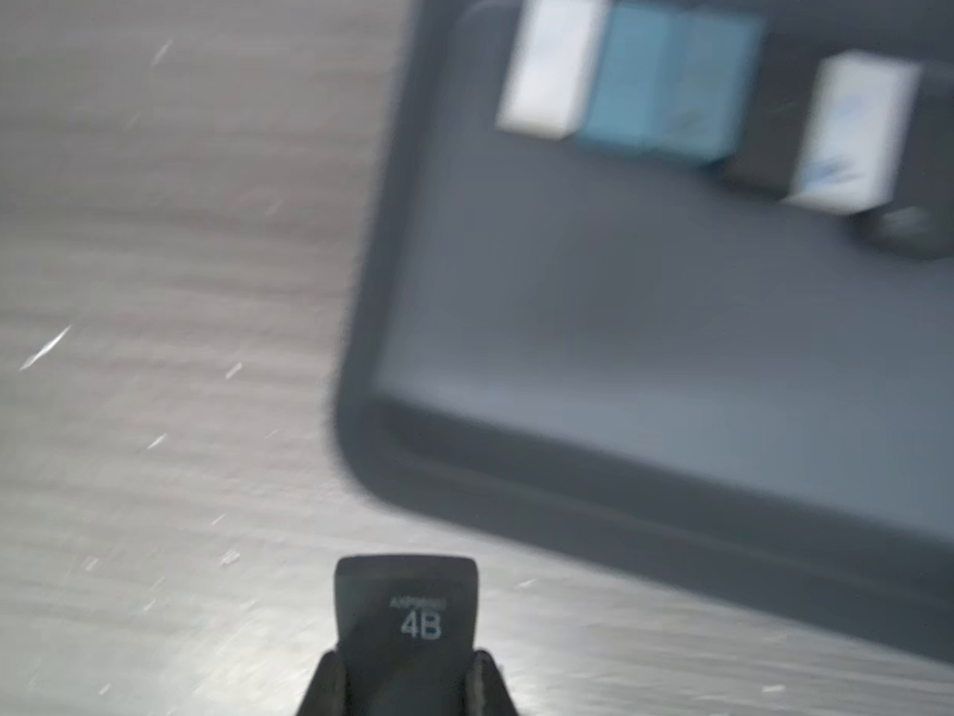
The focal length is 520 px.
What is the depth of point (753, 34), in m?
0.17
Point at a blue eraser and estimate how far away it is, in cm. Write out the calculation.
Pixel: (622, 116)
Edges: (597, 65), (663, 83)
Size in pixels = √((663 - 597)² + (83 - 65)²) = 68 px
Real size ≈ 2.3 cm
Distance = focal length × real size / size in pixels = 520 × 2.3 / 68 = 17.6 cm
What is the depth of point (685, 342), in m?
0.19
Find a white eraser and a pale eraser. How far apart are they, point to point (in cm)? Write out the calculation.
White eraser: at (565, 10), depth ≈ 18.0 cm
Pale eraser: at (865, 85), depth ≈ 17.0 cm
Offset across the image ≈ 10.0 cm
Depth offset = 18.0 - 17.0 = 1.0 cm
Distance = √(offset across the image² + depth offset²) = √(10.0² + 1.0²) = 10.0 cm
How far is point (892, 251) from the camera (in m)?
0.18
